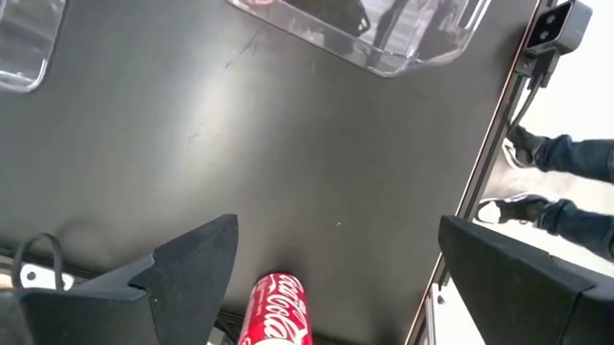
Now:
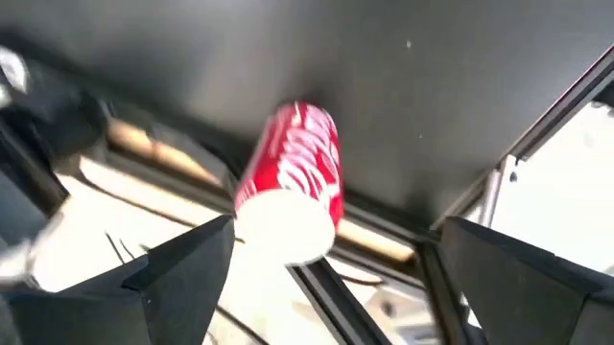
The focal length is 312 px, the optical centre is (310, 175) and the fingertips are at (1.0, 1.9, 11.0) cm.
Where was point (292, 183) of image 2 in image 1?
[275, 333]
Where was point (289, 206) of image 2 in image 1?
out of view
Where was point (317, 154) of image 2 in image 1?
[289, 310]
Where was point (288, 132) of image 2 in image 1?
[267, 298]
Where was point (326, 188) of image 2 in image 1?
[298, 332]
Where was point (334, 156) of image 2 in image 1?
[302, 308]
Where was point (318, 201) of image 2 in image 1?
[293, 343]
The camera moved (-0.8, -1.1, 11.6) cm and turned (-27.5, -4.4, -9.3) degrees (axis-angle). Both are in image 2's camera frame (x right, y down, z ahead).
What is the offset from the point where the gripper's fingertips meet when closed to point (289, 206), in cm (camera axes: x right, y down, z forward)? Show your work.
In image 1: out of view, so can't triangulate
Depth: about 17.0 cm
Right of the camera = (x - centre x) * depth / focal length = (289 - 310) * 17.0 / 312 = -1.1 cm
Down from the camera = (y - centre y) * depth / focal length = (206 - 175) * 17.0 / 312 = 1.7 cm
From the fingertips = (right, down, depth) - fingertips = (-1.1, 1.7, 17.0) - (1.0, 1.9, 11.0) = (-2.1, -0.2, 6.0) cm
Between the fingers? no
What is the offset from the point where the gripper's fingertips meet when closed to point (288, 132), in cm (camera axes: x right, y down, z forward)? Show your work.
In image 1: (267, 298)
Lens distortion: small
With the camera's turn undone = (267, 298) rotated by (27.5, 4.4, 9.3) degrees = (287, 137)
Parallax in y = 137 - 132 = 5 px, too small to triangulate
Depth: about 21.3 cm
Right of the camera = (x - centre x) * depth / focal length = (288 - 310) * 21.3 / 312 = -1.5 cm
Down from the camera = (y - centre y) * depth / focal length = (132 - 175) * 21.3 / 312 = -2.9 cm
From the fingertips = (right, down, depth) - fingertips = (-1.5, -2.9, 21.3) - (1.0, 1.9, 11.0) = (-2.5, -4.8, 10.3) cm
Between the fingers? no
